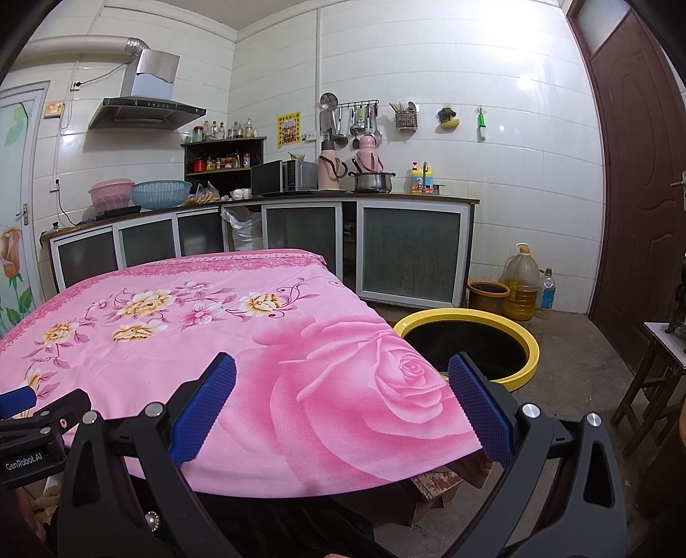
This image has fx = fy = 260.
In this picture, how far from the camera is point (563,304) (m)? Approximately 1.48 meters
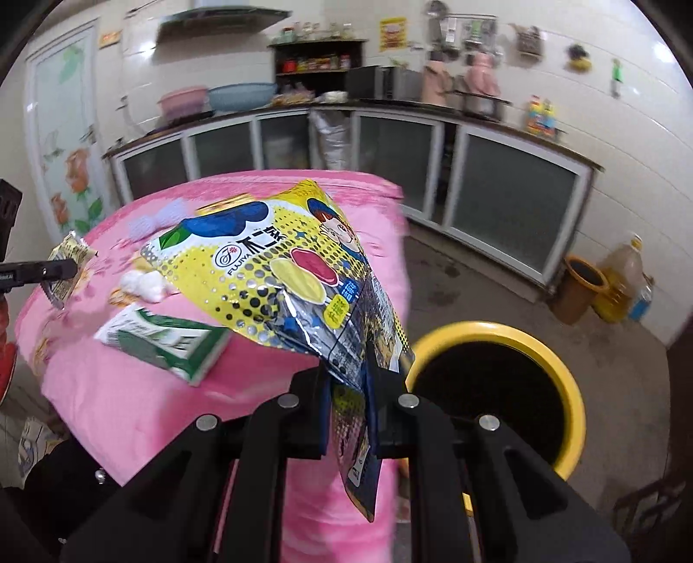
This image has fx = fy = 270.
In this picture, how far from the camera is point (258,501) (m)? Approximately 0.04 meters
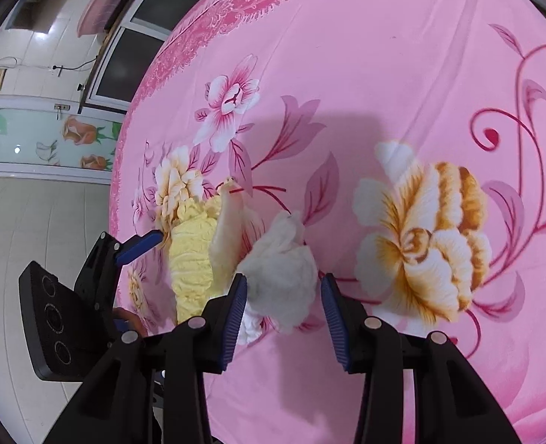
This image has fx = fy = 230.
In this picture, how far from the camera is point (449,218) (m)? Approximately 0.09 meters
